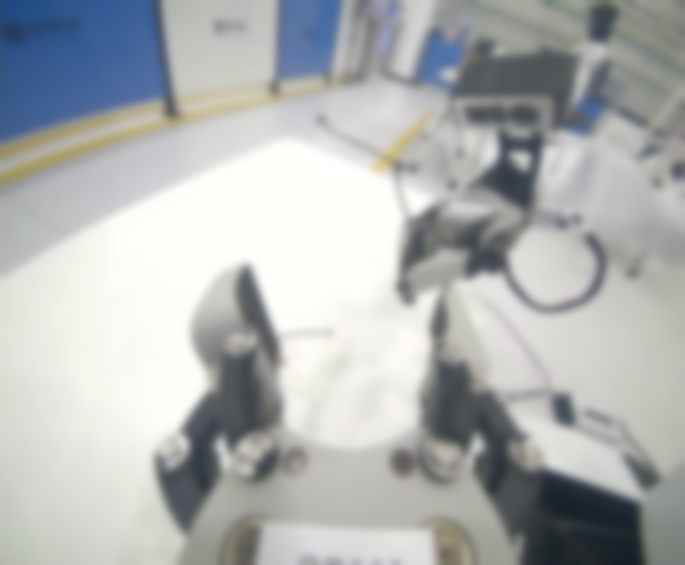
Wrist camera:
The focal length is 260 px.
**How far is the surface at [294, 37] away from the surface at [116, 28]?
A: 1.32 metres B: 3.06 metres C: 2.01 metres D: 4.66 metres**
C: 2.01 metres

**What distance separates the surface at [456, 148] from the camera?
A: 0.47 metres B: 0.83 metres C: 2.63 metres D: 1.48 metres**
C: 2.63 metres

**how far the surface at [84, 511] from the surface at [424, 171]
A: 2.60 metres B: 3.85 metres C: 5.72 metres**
A: 2.60 metres

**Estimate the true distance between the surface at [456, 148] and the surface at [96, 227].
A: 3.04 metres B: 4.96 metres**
A: 3.04 metres

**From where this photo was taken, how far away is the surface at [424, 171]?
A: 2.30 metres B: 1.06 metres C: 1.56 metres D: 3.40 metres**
A: 2.30 metres

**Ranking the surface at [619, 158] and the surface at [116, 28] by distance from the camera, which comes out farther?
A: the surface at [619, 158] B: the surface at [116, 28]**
B: the surface at [116, 28]

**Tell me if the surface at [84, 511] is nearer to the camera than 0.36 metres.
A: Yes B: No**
A: Yes

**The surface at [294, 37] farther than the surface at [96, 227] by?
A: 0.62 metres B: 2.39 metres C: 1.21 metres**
B: 2.39 metres

